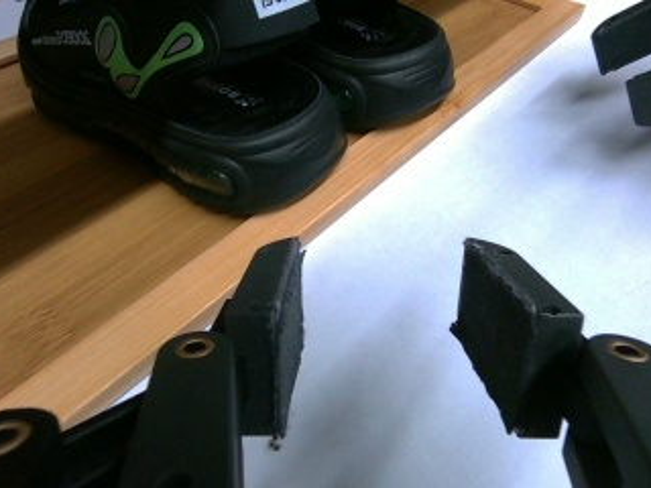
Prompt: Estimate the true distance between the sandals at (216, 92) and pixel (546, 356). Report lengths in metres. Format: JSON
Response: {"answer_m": 0.157}

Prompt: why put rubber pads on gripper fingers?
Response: Rubber adds friction, so objects are less likely to slip.

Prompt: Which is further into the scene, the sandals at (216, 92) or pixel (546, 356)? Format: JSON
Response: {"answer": "sandals at (216, 92)"}

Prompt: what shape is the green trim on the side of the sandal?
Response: It's roughly Y-shaped with rounded loops.

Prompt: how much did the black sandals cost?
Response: Can't tell from the photo.

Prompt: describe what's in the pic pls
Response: A pair of black sandals with some green trim sits on a wooden rack or tray next to a white surface, with black gripper fingers in the foreground.

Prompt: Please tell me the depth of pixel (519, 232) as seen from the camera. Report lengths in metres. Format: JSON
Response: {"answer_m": 0.180}

